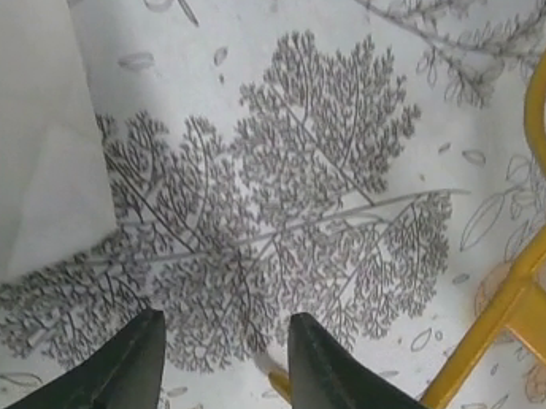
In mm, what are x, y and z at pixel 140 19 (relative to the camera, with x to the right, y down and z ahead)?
(-29, -40, 135)

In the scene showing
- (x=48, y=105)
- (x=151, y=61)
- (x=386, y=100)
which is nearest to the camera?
(x=48, y=105)

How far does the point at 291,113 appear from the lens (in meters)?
0.155

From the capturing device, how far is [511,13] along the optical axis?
175mm

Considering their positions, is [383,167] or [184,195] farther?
[383,167]

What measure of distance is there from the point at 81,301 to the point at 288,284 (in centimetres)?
5.4

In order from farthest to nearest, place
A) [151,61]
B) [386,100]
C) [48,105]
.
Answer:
[386,100]
[151,61]
[48,105]

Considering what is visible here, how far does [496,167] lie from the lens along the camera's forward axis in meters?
0.186

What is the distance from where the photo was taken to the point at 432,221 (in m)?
0.181

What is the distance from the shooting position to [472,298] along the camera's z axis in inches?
7.65

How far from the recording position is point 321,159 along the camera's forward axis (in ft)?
0.529

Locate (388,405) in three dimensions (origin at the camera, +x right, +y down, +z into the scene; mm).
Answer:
(17, 29, 89)

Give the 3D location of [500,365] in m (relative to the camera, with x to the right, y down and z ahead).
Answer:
(0.076, 0.054, 0.207)

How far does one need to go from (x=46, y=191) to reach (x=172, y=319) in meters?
0.052

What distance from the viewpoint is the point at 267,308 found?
0.540 feet

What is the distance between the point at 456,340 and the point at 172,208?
104 millimetres

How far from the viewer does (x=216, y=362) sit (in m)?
0.162

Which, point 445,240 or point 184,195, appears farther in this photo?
point 445,240

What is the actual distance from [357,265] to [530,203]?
62mm

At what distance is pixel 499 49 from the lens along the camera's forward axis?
0.176 m

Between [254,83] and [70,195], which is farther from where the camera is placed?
[254,83]

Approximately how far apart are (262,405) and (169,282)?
0.048 m

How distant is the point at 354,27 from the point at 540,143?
0.070m
